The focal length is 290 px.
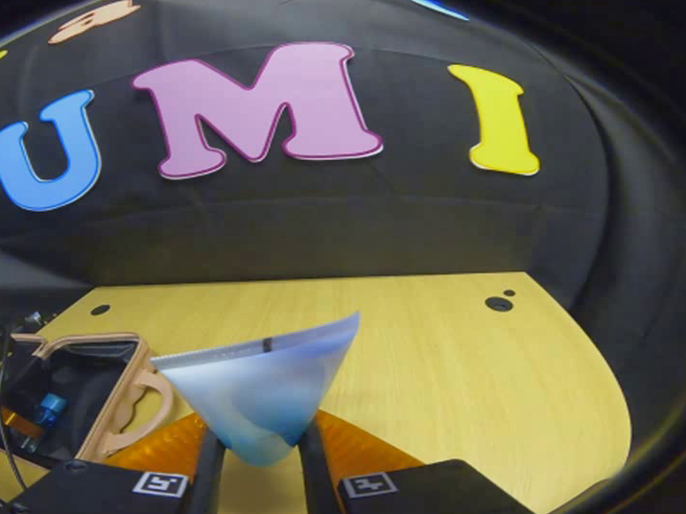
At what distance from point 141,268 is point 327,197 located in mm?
457

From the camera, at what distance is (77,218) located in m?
0.435

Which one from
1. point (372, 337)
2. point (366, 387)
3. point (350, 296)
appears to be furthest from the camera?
point (350, 296)

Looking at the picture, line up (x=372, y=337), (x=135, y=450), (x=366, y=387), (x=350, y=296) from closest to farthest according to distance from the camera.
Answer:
(x=135, y=450) < (x=366, y=387) < (x=372, y=337) < (x=350, y=296)

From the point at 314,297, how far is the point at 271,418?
1.481ft

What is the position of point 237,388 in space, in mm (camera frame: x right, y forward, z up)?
(-30, 75, -45)

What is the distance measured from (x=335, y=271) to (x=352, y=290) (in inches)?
2.87

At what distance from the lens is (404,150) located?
0.473 metres

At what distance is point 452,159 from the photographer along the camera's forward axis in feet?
1.588

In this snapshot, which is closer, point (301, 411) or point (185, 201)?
point (301, 411)

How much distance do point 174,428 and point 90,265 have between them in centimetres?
68.4

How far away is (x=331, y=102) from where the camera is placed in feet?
1.364

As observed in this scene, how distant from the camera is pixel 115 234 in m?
0.490

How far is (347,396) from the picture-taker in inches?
11.75

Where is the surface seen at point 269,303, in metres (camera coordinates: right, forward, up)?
(-0.136, 0.520, -0.097)

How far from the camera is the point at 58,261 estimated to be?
448 mm

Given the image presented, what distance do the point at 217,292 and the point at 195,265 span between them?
0.085 meters

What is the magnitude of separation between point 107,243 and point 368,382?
625 mm

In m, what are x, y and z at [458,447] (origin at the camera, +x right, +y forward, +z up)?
(0.144, 0.217, -0.203)

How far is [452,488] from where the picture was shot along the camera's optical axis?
54 millimetres

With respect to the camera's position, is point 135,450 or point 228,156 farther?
point 228,156

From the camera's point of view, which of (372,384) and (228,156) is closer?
(372,384)

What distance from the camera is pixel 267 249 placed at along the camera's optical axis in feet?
1.860
